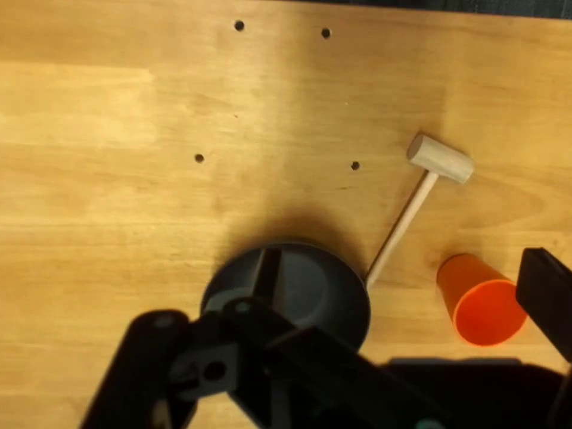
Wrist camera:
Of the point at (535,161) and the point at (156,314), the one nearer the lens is the point at (156,314).
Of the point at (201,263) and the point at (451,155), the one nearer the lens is the point at (451,155).
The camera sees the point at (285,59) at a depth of 42.1cm.
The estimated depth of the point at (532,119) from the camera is 43.4cm.
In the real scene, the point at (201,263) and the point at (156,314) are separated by 39.0cm, point to point.
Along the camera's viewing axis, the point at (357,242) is 48.3cm out.
